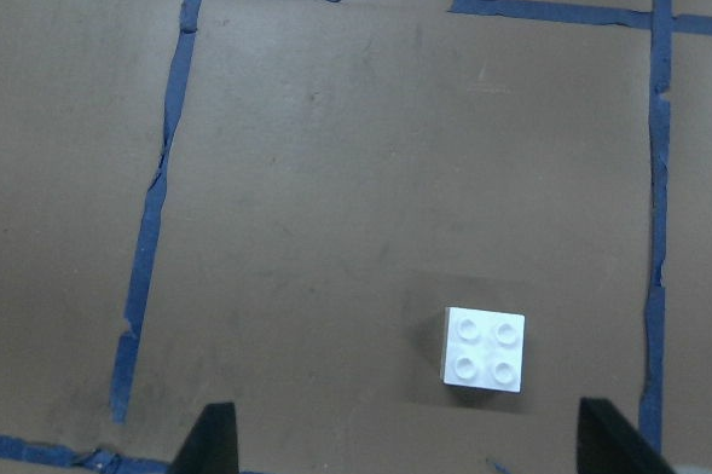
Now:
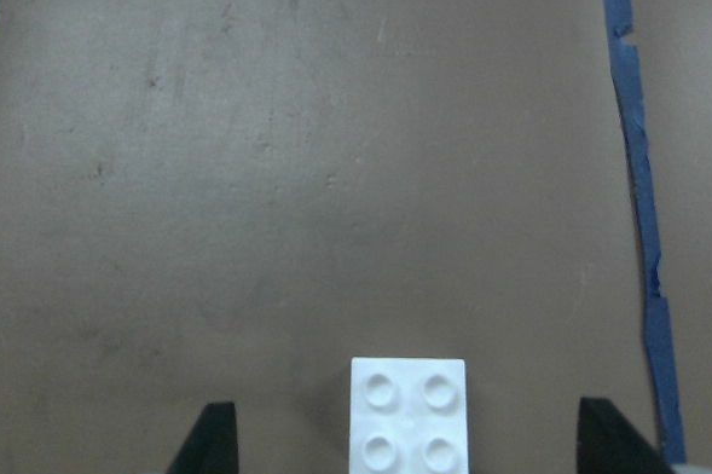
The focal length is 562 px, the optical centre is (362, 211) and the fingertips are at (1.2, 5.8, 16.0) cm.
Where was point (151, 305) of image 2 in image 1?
[309, 258]
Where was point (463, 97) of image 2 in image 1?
[537, 128]
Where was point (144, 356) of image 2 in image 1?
[303, 291]
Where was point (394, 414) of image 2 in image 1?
[476, 345]
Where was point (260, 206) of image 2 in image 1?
[386, 195]
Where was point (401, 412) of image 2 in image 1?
[481, 344]
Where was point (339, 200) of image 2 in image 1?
[442, 196]
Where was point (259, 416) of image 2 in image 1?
[380, 337]
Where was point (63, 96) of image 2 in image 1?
[247, 101]
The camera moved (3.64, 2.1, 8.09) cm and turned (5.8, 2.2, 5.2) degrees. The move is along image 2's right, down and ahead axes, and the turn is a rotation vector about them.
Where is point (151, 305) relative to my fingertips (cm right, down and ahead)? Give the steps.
Match in image 1: (309, 258)
Lens distortion: small
Without the rotation = (309, 258) rotated by (-5.8, -2.2, -5.2) degrees = (293, 322)
Parallax in x = 293 - 151 = 142 px
Pixels from centre = 293 - 362 = -69 px
Depth = (focal length * move right - pixels from centre * move ahead) / parallax = (562 * 3.64 - (-69) * 8.09) / 142 = (2045.68 - (-558.21)) / 142 = 2603.89 / 142 = 18.3 cm
Right of the camera = (x - centre x) * depth / focal length = (151 - 362) * 18.3 / 562 = -6.9 cm
Down from the camera = (y - centre y) * depth / focal length = (305 - 211) * 18.3 / 562 = 3.1 cm
From the fingertips = (right, down, depth) - fingertips = (-6.9, 3.1, 18.3) - (1.2, 5.8, 16.0) = (-8.1, -2.7, 2.3) cm
Would closing now pinch that exact spot? no
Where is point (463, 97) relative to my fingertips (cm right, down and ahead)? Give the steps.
Match in image 1: (537, 128)
Lens distortion: small
Without the rotation = (537, 128) rotated by (-5.8, -2.2, -5.2) degrees = (506, 172)
Parallax in y = 172 - 97 = 75 px
Pixels from centre = 172 - 211 = -39 px
Depth = (focal length * move down - pixels from centre * move ahead) / parallax = (562 * 2.1 - (-39) * 8.09) / 75 = (1180.2 - (-315.51)) / 75 = 1495.71 / 75 = 19.9 cm
Right of the camera = (x - centre x) * depth / focal length = (463 - 362) * 19.9 / 562 = 3.6 cm
Down from the camera = (y - centre y) * depth / focal length = (97 - 211) * 19.9 / 562 = -4.0 cm
From the fingertips = (right, down, depth) - fingertips = (3.6, -4.0, 19.9) - (1.2, 5.8, 16.0) = (2.4, -9.8, 3.9) cm
Would closing now pinch that exact spot? no
